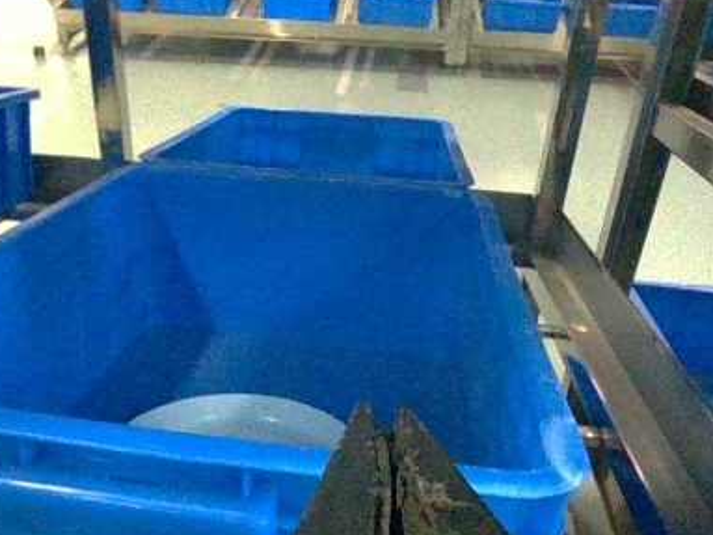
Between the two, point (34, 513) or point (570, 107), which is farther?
point (570, 107)

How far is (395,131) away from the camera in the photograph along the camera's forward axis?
3.472 feet

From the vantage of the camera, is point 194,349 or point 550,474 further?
point 194,349

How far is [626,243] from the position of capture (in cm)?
96.2

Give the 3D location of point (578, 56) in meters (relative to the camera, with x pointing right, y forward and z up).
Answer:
(0.274, 0.939, 0.263)

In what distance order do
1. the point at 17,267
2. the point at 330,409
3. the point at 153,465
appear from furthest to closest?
the point at 330,409
the point at 17,267
the point at 153,465

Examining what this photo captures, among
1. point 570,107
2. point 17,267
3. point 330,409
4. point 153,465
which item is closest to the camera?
point 153,465

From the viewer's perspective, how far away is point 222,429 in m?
0.537

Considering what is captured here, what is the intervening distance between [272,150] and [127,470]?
0.837 metres

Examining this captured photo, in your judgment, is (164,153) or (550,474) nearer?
(550,474)

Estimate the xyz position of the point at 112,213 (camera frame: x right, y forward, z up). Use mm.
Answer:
(-202, 606, 45)

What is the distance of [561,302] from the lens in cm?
89.1

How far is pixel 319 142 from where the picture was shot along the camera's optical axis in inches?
41.77

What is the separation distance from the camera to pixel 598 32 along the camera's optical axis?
93.5 centimetres

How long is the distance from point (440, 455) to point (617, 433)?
0.606 meters

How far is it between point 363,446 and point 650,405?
648 mm

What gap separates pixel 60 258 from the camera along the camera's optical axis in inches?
20.22

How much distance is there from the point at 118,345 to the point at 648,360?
19.27 inches

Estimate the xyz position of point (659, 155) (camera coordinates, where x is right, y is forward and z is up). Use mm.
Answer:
(385, 969, 143)

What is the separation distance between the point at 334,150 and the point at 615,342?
18.69 inches

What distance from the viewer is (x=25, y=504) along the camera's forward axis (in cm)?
26.0

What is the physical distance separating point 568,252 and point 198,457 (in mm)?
770

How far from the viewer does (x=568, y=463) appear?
277 mm
